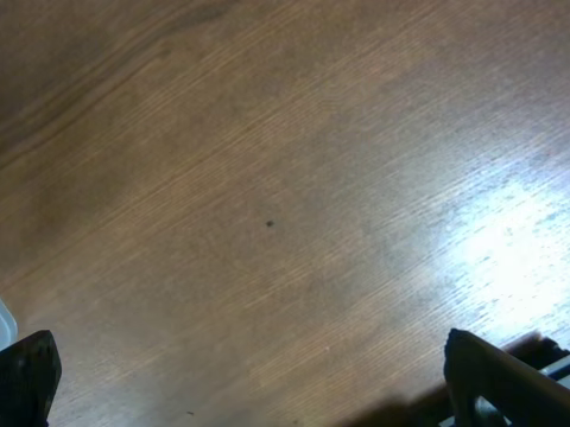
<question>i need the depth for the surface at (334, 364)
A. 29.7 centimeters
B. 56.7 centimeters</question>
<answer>A</answer>
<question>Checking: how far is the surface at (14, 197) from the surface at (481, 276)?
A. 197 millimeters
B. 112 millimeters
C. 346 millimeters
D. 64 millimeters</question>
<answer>C</answer>
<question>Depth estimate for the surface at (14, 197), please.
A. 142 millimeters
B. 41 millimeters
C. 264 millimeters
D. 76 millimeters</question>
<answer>C</answer>
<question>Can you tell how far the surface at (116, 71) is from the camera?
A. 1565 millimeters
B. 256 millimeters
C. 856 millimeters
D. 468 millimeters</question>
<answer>B</answer>
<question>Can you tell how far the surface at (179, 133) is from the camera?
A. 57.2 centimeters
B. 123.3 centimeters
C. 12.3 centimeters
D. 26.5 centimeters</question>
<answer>D</answer>
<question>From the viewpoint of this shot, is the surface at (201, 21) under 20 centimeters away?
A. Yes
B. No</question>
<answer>B</answer>
